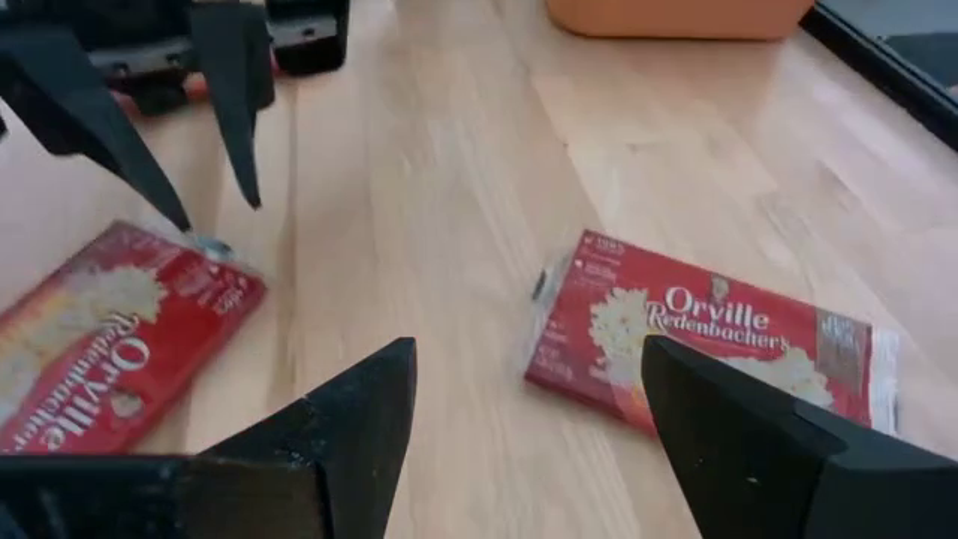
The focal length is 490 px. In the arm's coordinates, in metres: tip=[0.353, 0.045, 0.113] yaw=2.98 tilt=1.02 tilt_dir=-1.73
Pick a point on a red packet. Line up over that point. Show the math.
Red packet: at (704, 337)
Where the gripper would land: (509, 490)
Gap right in the picture ≈ 0.097 m
Gap up in the picture ≈ 0.068 m
Picture right, in the arm's axes = (cos(yaw), sin(yaw)) = (cos(2.98), sin(2.98)) = (-0.987, 0.161)
Picture up, in the arm's axes = (-sin(yaw), cos(yaw)) = (-0.161, -0.987)
Move = gap right × picture right + gap up × picture up = 0.097 × (-0.987, 0.161) + 0.068 × (-0.161, -0.987) = (-0.107, -0.051) m
Target = tip + move = (0.353, 0.045) + (-0.107, -0.051) = (0.246, -0.006) m
Distance to move = √((-0.107)² + (-0.051)²) = 0.119 m
Lined up before moving (within 0.02 m)? 0.119 ≥ 0.02, so no
